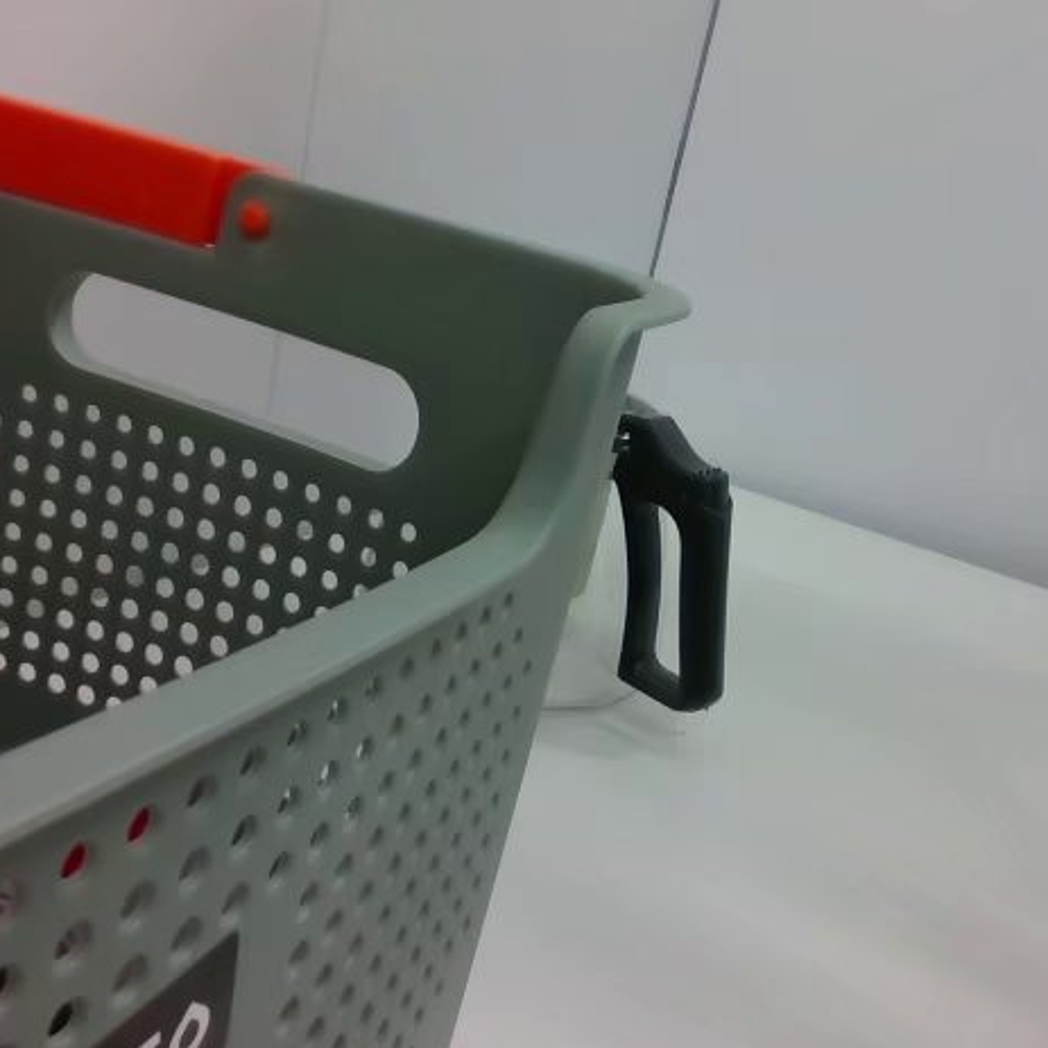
How long do you think the black handle at x=662, y=469 is (centimeters)? Digits only.
10.5

Estimate the camera's range to the black handle at x=662, y=469. (Unit: centimeters) Digits only.
49.0

